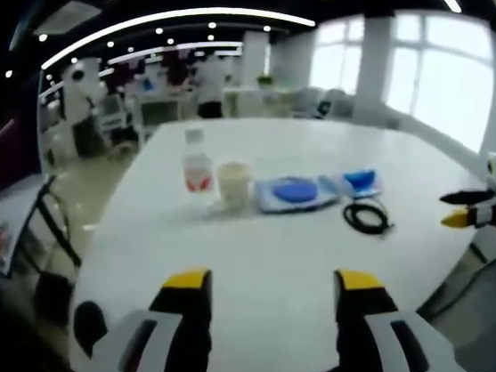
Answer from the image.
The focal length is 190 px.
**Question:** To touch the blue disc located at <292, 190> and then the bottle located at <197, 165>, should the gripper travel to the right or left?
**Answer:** left

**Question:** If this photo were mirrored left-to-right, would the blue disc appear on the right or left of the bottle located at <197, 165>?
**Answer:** left

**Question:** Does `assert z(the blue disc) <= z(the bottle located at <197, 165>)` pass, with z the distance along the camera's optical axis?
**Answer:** no

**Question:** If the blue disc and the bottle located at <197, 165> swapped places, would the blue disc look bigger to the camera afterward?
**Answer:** yes

